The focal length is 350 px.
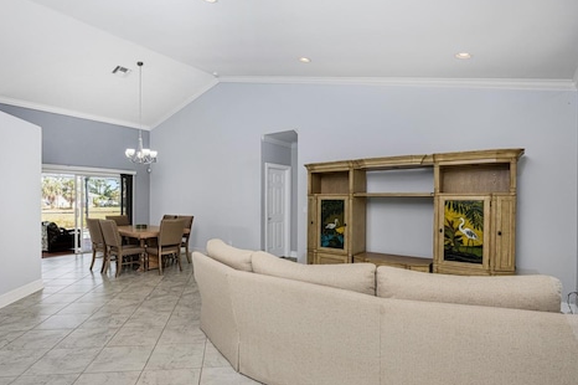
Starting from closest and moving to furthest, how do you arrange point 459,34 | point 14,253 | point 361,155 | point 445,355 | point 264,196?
point 445,355
point 459,34
point 14,253
point 361,155
point 264,196

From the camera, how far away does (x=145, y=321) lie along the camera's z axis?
3502 mm

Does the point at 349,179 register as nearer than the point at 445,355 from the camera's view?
No

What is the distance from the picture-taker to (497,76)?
4.16 metres

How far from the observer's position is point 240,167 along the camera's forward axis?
694 cm

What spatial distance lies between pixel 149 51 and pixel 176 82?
1197 mm

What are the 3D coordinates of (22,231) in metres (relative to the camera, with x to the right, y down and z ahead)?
(-3.40, 0.50, 4.17)

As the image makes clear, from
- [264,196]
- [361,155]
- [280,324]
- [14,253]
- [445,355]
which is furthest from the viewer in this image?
[264,196]

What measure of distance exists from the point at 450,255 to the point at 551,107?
1944 millimetres

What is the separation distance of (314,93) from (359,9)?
9.61 feet

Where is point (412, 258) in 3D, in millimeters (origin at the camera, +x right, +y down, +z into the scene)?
(1591, 873, 4683)

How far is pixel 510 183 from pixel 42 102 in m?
7.95

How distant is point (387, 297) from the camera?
1946 millimetres

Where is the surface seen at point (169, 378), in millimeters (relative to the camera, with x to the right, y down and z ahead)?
(-863, 1330, 2404)

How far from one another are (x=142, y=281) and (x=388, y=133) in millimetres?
4244

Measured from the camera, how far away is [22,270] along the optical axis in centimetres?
419

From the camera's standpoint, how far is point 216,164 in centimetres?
729

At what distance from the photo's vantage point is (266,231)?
22.6ft

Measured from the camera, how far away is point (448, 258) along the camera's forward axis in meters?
4.14

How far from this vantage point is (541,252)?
412 centimetres

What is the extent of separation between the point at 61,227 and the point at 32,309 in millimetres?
4693

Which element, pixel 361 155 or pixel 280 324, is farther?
pixel 361 155

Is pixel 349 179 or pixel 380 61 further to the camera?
pixel 349 179
